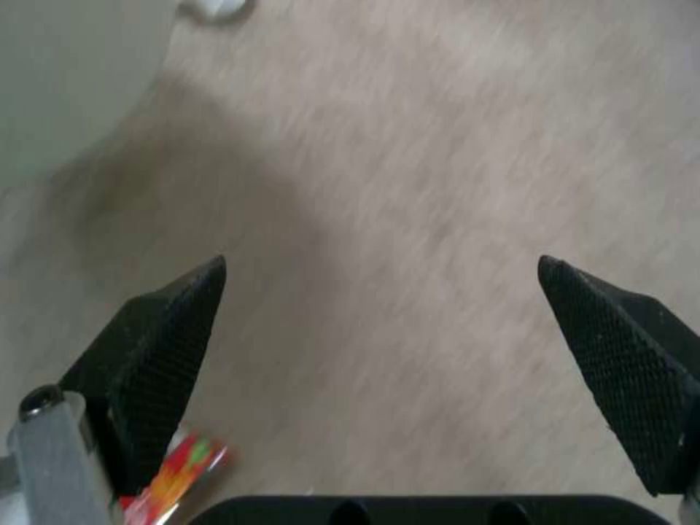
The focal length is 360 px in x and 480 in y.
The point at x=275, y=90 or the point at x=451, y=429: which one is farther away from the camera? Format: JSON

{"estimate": "point at x=275, y=90"}

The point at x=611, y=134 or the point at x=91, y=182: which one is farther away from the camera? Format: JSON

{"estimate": "point at x=611, y=134"}

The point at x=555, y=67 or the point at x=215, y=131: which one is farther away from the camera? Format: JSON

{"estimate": "point at x=555, y=67"}

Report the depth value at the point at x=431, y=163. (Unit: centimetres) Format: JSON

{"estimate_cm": 32.2}

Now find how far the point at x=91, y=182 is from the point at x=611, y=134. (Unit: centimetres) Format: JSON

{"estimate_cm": 49.7}

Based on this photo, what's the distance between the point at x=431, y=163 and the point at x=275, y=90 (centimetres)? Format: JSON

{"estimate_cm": 15.8}

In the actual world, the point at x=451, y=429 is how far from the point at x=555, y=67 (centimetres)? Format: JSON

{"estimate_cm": 34.7}

